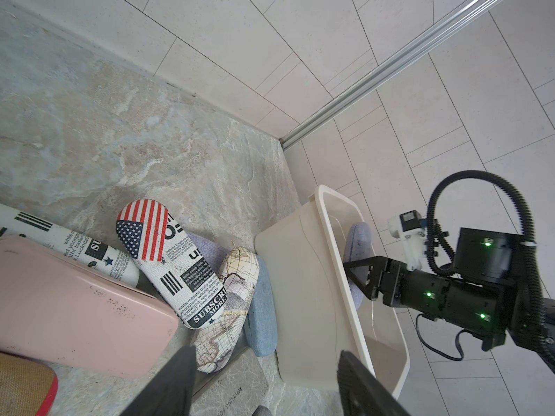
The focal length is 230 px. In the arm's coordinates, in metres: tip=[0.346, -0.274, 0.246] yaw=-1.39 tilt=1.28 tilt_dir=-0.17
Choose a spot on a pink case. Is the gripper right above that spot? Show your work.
Pink case: pixel (31, 304)
Spot straight below the gripper: (82, 383)
Offset right in the image ≈ -0.066 m
Offset up in the image ≈ 0.041 m
Image right, in the arm's axes = (cos(yaw), sin(yaw)) = (cos(-1.39), sin(-1.39)) = (0.180, -0.984)
Image up, in the arm's axes = (-sin(yaw), cos(yaw)) = (0.984, 0.180)
Move = offset right × image right + offset up × image up = -0.066 × (0.180, -0.984) + 0.041 × (0.984, 0.180) = (0.028, 0.072) m
New position = tip + move = (0.346, -0.274) + (0.028, 0.072) = (0.374, -0.202) m
Length of the move = √(0.028² + 0.072²) = 0.077 m
Lined up (within 0.02 m)? 0.077 ≥ 0.02, so no
